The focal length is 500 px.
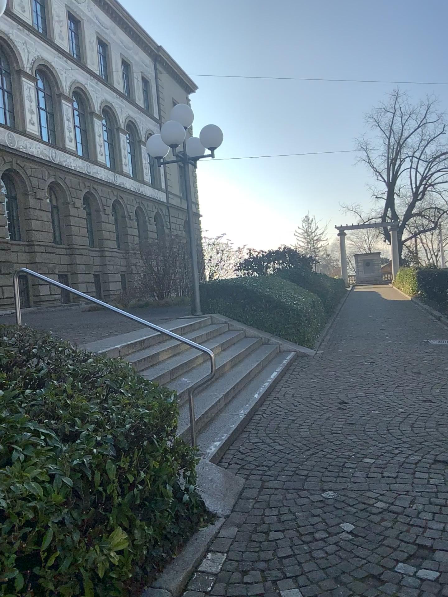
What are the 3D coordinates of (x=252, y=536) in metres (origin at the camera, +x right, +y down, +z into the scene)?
(0.18, 1.49, 3.02)

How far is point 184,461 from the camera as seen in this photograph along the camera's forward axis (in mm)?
3170

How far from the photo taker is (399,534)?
2898 mm

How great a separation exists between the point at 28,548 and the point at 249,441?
3012 mm

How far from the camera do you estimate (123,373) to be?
332cm

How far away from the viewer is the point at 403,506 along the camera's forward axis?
3225 mm

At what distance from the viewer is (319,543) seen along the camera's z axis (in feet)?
9.45

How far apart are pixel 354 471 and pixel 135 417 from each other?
6.47 ft

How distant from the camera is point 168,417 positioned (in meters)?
3.13

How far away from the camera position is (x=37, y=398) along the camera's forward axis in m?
2.54

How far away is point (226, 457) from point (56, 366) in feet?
6.33

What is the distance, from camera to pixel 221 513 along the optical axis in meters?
3.32

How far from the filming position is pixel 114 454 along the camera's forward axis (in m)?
2.56

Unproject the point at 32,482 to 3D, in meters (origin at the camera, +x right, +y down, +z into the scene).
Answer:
(-0.77, 0.77, 2.01)

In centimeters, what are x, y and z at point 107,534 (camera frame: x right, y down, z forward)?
(-54, 112, 230)
